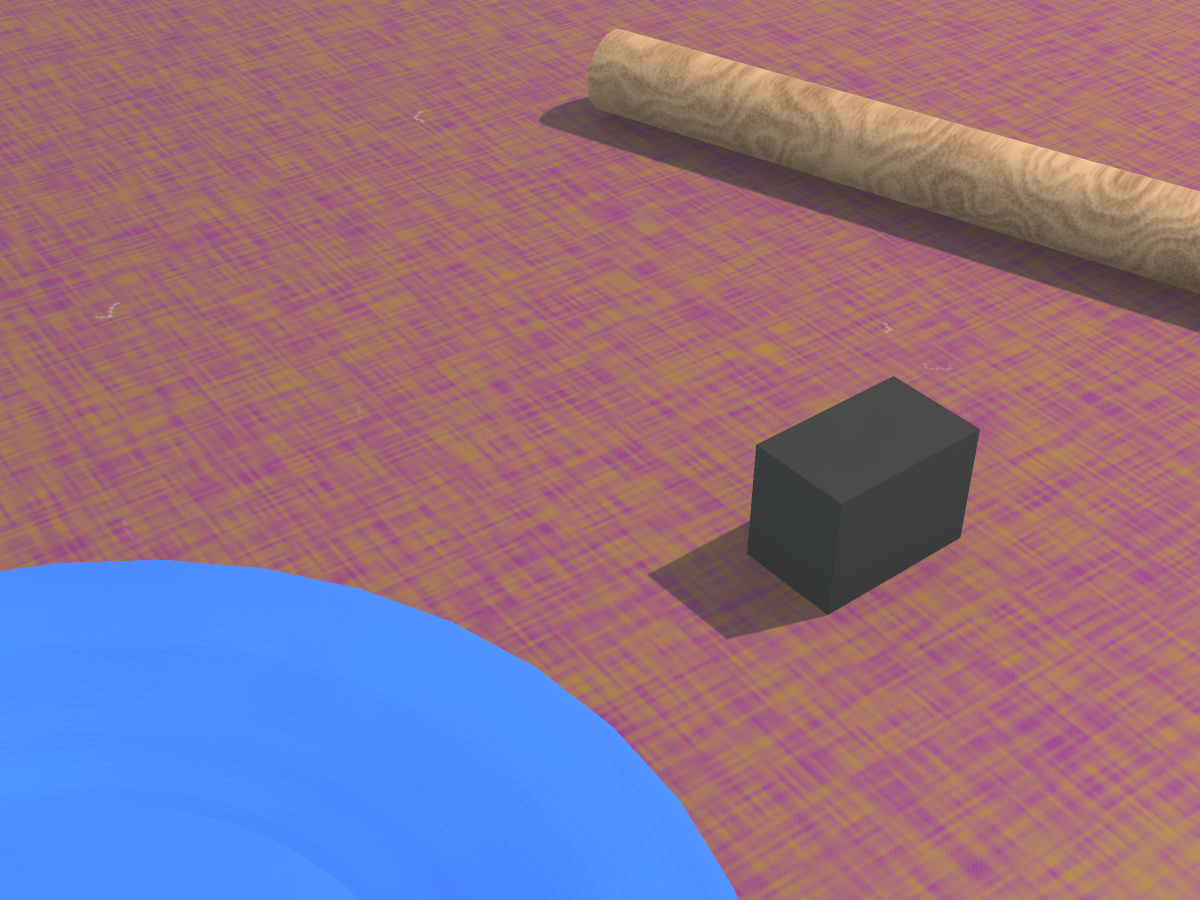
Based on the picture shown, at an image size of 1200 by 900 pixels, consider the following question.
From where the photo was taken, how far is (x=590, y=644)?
33.9cm

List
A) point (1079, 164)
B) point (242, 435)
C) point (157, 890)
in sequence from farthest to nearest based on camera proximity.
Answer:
point (1079, 164) > point (242, 435) > point (157, 890)

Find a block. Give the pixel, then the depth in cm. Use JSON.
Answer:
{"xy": [860, 492], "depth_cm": 33.2}

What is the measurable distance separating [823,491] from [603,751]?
7.3cm

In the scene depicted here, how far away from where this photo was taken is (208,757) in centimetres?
30.4

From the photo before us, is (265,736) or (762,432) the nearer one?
(265,736)

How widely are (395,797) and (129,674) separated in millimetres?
58

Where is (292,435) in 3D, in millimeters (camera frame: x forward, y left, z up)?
(393, 70, 3)

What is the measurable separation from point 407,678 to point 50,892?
69 millimetres

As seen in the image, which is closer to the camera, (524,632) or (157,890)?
(157,890)

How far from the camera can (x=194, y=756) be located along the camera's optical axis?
0.30 meters

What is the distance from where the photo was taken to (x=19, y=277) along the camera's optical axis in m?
0.45

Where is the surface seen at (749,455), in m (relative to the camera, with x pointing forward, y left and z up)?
(0.389, -0.034, -0.001)

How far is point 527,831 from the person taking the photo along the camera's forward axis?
0.934 feet

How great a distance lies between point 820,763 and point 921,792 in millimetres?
19

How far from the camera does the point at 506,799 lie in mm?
290

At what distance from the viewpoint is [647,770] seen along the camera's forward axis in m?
0.29

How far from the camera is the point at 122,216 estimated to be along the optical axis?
1.549 ft
